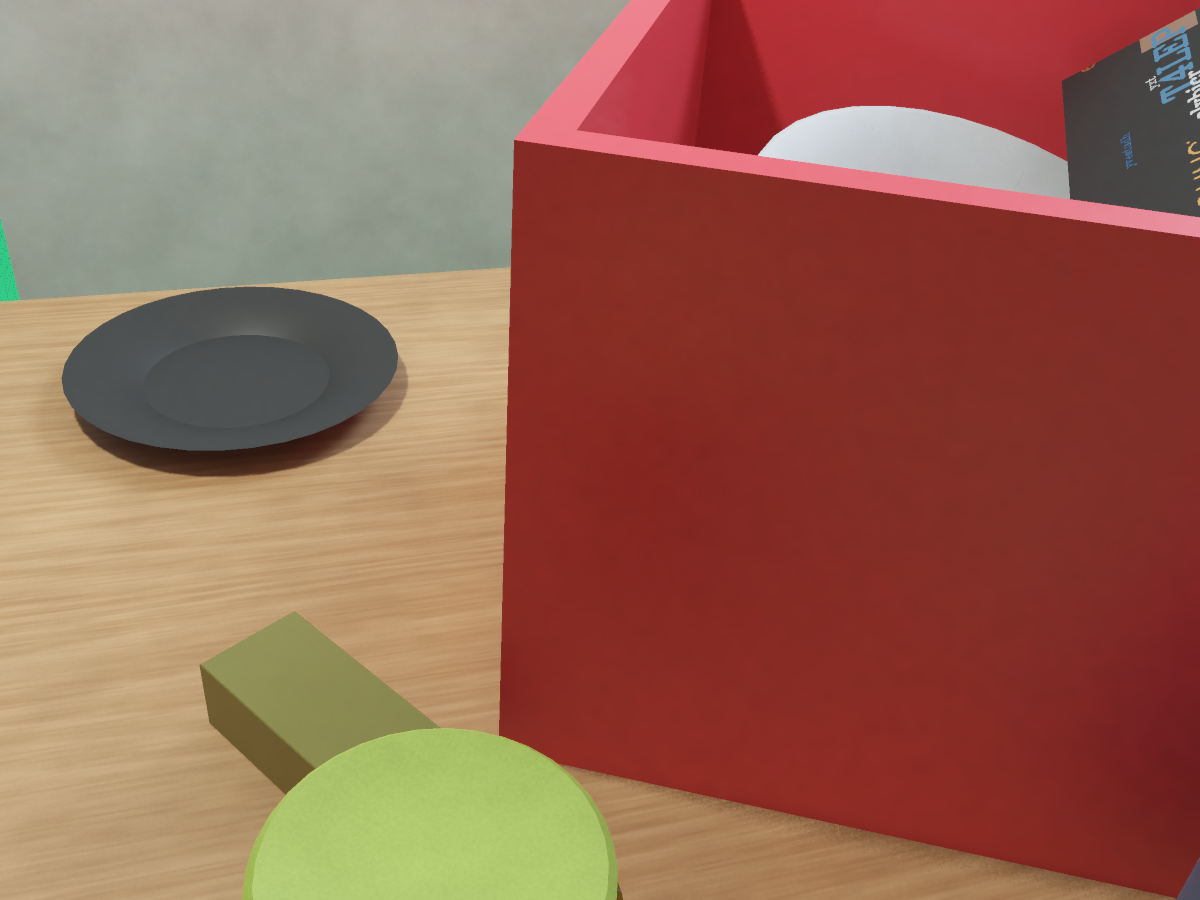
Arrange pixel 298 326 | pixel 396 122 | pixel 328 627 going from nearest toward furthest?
pixel 328 627
pixel 298 326
pixel 396 122

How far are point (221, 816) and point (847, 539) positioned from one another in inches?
8.66

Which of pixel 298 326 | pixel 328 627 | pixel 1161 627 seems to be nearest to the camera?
pixel 1161 627

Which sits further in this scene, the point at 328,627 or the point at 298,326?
the point at 298,326

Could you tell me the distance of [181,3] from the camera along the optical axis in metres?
0.785

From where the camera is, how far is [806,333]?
302mm

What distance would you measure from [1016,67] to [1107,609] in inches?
11.65

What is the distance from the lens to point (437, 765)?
0.257 meters

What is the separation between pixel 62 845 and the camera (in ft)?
1.218

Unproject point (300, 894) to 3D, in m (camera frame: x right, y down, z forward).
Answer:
(-0.058, 0.086, 0.229)

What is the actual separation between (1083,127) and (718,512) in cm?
25.3

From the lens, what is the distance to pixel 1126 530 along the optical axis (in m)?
0.313

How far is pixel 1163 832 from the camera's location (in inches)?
14.49

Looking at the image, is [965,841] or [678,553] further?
[965,841]

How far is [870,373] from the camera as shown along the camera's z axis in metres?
0.304

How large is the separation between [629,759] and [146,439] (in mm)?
271

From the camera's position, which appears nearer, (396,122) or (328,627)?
(328,627)

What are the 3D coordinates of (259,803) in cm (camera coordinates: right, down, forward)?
(-11.2, 11.6, 38.9)

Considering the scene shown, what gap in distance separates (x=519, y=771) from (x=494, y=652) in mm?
198

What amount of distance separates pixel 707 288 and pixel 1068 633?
0.144 m

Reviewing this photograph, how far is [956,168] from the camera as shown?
1.624ft

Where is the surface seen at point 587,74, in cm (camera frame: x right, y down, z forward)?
(-0.4, -10.7, 33.8)

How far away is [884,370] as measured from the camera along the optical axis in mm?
303
